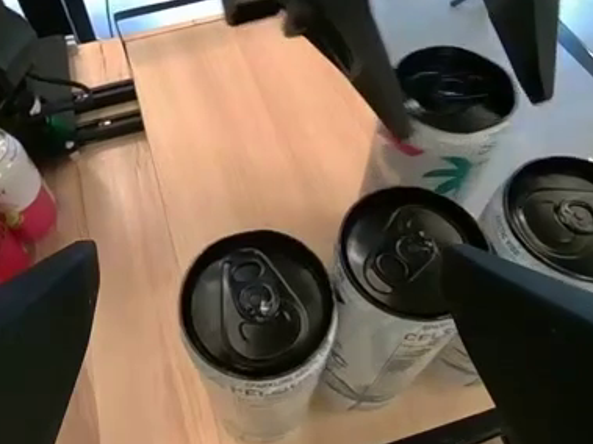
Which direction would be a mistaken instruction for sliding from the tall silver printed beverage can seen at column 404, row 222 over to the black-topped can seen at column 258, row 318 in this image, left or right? Right.
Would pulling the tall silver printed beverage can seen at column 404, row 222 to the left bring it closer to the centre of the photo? Yes.
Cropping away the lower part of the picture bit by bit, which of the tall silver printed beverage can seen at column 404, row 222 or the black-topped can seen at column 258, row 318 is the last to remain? The tall silver printed beverage can.
